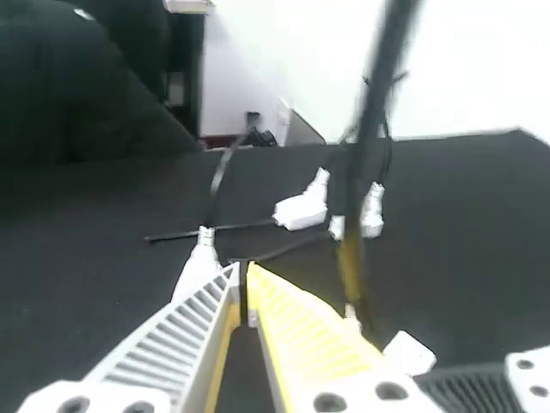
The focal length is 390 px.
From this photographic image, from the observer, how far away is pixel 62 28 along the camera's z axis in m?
0.39

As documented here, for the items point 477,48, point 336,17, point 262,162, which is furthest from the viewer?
point 336,17

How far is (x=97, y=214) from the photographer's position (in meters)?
0.39

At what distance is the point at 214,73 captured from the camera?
1422mm

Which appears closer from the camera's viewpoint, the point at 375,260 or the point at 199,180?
the point at 375,260

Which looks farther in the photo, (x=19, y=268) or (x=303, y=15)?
(x=303, y=15)

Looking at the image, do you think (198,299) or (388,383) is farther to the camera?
(198,299)

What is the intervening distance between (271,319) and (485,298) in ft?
1.08

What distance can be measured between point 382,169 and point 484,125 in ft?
1.16

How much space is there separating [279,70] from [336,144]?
851 millimetres

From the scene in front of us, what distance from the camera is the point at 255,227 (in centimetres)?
39.9

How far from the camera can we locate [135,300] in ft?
1.04

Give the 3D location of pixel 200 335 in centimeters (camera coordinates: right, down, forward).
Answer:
(-1.5, 3.1, 9.0)

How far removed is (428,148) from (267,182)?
26.5 centimetres

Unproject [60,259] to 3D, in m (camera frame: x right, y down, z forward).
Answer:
(-0.178, 0.050, 0.340)

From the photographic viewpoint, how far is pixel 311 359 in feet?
0.28

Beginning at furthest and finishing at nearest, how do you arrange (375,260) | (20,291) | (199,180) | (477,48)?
(477,48) → (199,180) → (375,260) → (20,291)

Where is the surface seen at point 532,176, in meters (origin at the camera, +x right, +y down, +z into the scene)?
(0.367, -0.034, 0.540)

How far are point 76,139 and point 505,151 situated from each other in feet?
1.96

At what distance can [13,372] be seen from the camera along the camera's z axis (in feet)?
0.86

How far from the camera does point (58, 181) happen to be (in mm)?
424

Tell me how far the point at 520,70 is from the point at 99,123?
667mm

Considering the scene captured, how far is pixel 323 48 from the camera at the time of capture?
1086 millimetres
